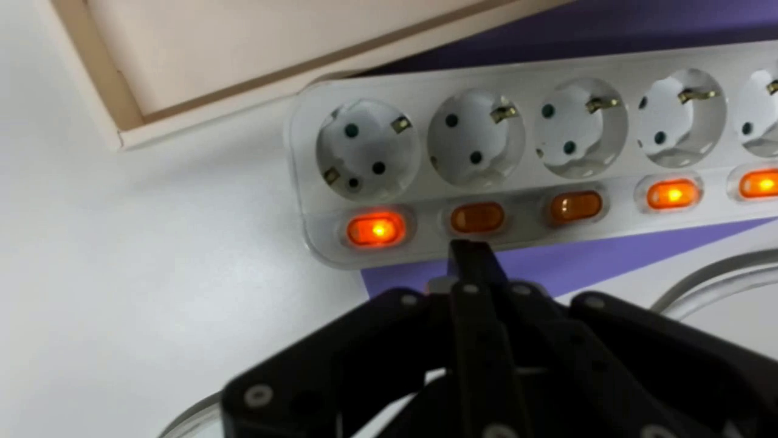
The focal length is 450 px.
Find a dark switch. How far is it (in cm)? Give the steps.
Location: (478, 217)
Endpoints: (449, 221), (504, 216)
Size in the image = sqrt((504 - 449)**2 + (221 - 216)**2) = 55 px
Actual size ~ 2.3 cm
Depth = focal length * actual size / size in the image = 450 * 2.3 / 55 = 18.8 cm
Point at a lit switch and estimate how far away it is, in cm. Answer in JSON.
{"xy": [673, 194], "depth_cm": 18.8}
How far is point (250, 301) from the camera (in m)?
0.215
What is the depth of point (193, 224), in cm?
20.4
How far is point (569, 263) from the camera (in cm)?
22.9
